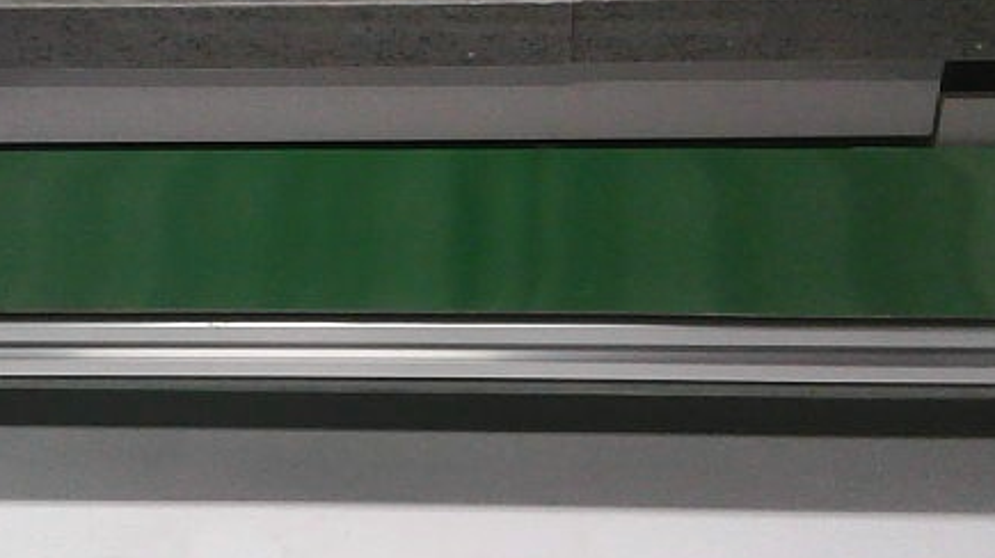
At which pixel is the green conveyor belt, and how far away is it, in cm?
(989, 234), 39.8 cm
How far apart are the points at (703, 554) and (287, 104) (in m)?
0.421
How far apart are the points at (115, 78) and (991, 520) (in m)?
0.523
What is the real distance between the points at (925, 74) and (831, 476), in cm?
38.0
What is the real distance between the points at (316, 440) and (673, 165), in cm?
18.4
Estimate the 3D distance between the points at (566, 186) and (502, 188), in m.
0.026
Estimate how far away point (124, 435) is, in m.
0.418
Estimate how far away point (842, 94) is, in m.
0.678
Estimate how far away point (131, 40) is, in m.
0.657
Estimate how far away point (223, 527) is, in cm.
36.8
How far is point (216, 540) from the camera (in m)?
0.363
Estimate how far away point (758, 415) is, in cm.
42.2
